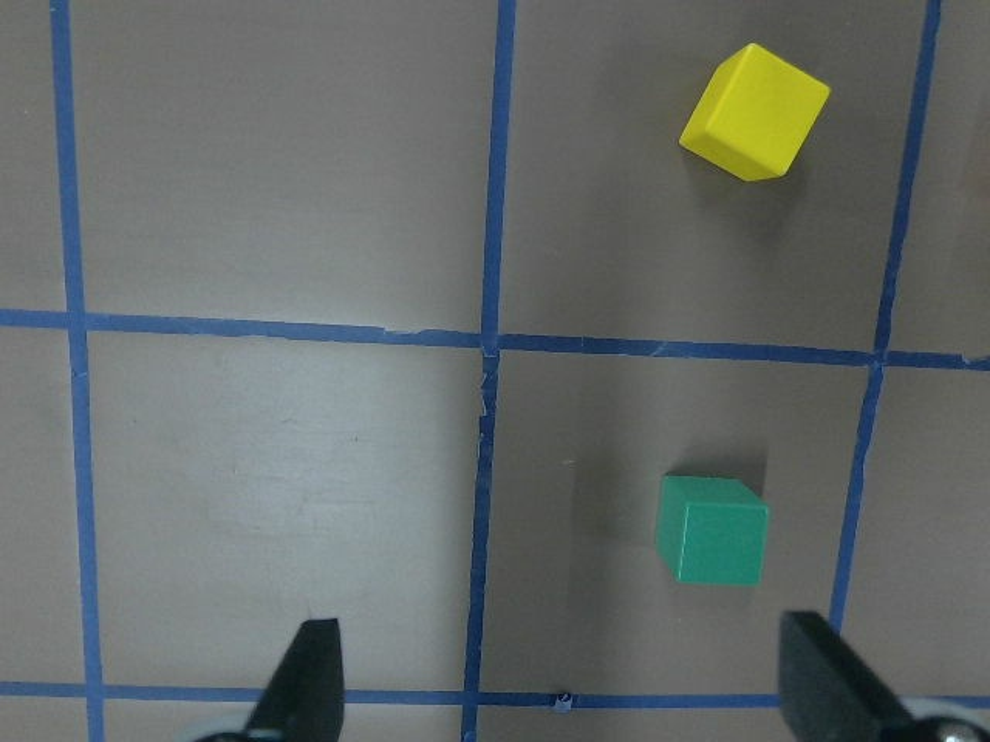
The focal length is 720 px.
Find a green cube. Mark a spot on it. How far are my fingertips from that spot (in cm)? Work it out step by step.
Where the fingertips would meet: at (554, 631), depth ≈ 16.0 cm
Green cube: at (713, 530), depth ≈ 40.8 cm
Ahead = object depth - fingertip depth = 40.8 - 16.0 = 24.8 cm
Right of the fingertips ≈ 11.0 cm
Down from the fingertips ≈ 3.2 cm
Straight-line distance = √(ahead² + right² + down²) = √(24.8² + 11.0² + 3.2²) = 27.3 cm
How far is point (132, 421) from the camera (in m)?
0.43
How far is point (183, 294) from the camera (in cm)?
41.5
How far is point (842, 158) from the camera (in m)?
0.42
